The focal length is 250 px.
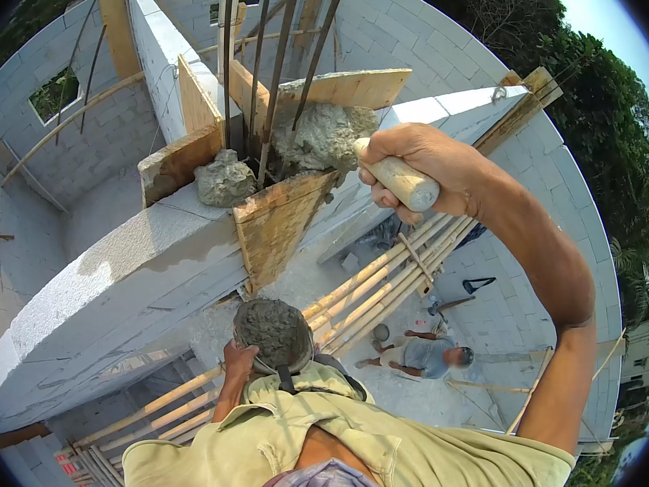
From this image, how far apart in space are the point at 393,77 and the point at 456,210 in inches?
12.99

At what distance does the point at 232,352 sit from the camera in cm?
51.1

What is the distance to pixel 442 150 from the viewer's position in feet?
0.532

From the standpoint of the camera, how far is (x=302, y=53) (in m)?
3.059

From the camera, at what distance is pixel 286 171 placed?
1.205 ft

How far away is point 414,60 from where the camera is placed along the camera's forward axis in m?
1.999

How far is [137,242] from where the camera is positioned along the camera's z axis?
0.267 metres

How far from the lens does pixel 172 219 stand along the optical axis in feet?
0.955

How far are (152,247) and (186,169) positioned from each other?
11.5 centimetres

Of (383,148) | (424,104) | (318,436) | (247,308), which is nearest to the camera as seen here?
(383,148)

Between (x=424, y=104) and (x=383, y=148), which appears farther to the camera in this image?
(x=424, y=104)

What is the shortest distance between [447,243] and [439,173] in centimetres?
201.8

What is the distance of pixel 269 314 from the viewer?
71.9cm

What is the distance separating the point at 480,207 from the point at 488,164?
0.037 meters

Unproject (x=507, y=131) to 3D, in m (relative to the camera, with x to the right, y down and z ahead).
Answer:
(1.665, -1.008, 1.639)

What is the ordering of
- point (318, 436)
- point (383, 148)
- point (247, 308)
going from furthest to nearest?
1. point (247, 308)
2. point (318, 436)
3. point (383, 148)

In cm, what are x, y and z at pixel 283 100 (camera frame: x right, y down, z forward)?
(-5.4, -19.1, 29.2)

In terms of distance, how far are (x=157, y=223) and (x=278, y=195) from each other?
0.566 feet

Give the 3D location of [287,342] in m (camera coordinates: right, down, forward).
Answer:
(-0.116, 0.312, 0.739)

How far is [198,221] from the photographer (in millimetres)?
303

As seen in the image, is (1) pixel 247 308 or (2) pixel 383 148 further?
(1) pixel 247 308

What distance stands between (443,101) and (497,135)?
1.804 m
